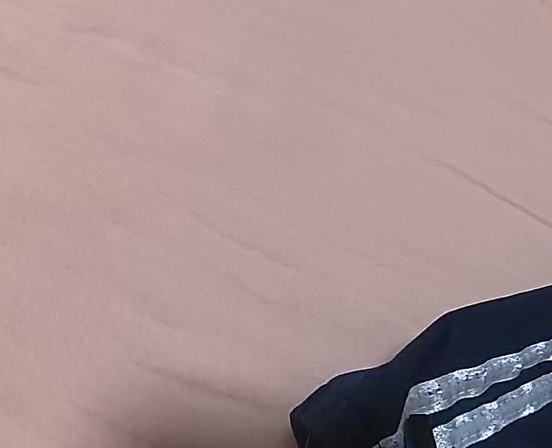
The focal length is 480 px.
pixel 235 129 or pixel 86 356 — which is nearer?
pixel 86 356

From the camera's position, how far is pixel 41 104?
0.590 ft

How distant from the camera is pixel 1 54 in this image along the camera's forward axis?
187 mm

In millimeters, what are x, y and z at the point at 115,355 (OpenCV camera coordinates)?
(-54, 40, 146)

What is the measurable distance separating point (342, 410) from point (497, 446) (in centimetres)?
5.9

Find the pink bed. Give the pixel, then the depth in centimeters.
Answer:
(143, 122), 18.4 centimeters

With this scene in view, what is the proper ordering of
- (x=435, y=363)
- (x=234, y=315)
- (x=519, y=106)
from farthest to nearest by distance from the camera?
(x=519, y=106) → (x=234, y=315) → (x=435, y=363)

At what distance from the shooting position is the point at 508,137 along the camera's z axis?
219 millimetres

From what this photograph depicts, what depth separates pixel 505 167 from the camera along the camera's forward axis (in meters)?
0.210

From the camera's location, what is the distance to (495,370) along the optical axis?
0.136m

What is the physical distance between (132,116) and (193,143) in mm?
28

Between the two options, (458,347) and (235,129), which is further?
(235,129)

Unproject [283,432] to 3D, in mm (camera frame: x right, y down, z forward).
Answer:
(1, 67, 144)

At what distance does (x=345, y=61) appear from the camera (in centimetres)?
21.6

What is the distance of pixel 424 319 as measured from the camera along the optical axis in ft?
0.556

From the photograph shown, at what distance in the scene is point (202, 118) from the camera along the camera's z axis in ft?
0.620

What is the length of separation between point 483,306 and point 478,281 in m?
0.035

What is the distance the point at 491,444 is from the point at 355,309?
6.7 cm
